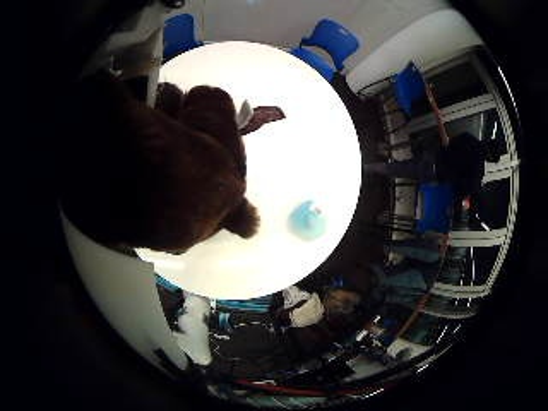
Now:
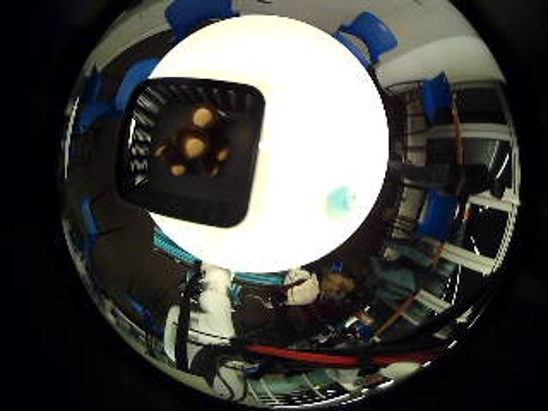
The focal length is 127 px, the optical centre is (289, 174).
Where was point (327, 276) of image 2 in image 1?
[329, 293]
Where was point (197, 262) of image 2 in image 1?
[178, 291]
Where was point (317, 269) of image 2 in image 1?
[318, 288]
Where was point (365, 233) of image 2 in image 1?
[363, 241]
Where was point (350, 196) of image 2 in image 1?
[312, 211]
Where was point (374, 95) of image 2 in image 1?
[331, 100]
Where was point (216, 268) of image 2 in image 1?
[193, 295]
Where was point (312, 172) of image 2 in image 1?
[270, 192]
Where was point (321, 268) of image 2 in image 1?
[321, 286]
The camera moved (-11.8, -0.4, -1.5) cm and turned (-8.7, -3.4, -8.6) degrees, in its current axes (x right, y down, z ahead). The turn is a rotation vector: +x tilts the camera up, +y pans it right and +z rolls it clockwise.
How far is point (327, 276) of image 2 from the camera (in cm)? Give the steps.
Match in image 1: (329, 293)
Lens distortion: too large to triangulate
Depth ≈ 97.8 cm
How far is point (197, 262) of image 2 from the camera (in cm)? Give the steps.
Match in image 1: (178, 291)
Lens distortion: too large to triangulate
Depth ≈ 37.5 cm
